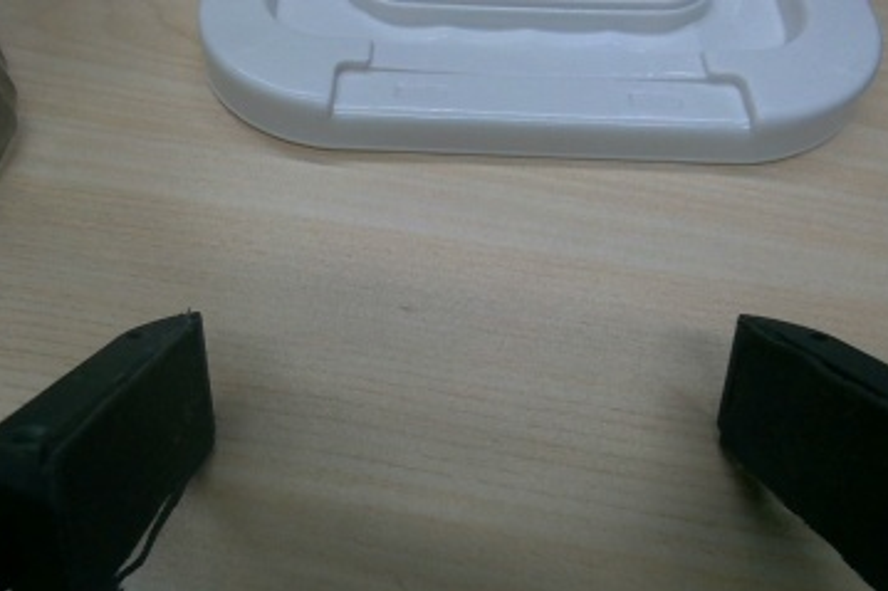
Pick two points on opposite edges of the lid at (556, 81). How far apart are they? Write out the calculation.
Actual span ≈ 15.3 cm
Edges: (211, 81), (871, 81)
Span in pixels = 871 − 211 = 660 px
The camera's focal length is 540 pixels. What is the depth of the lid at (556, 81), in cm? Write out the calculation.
Distance = focal length × actual span / span in pixels = 540 × 15.3 / 660 = 12.5 cm
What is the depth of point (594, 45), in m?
0.136
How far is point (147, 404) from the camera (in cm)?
6.5
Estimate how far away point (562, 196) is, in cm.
12.2
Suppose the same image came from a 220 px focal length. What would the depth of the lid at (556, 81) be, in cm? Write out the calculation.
Distance = focal length × actual span / span in pixels = 220 × 15.3 / 660 = 5.1 cm
